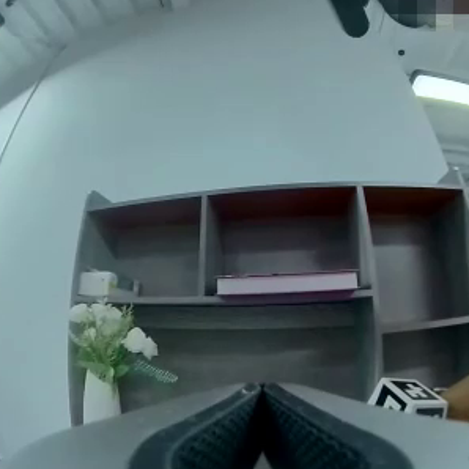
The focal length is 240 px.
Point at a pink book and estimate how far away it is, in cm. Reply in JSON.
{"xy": [285, 284], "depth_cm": 38.8}
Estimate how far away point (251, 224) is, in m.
0.574
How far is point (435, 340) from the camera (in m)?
0.450
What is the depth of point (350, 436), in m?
0.059
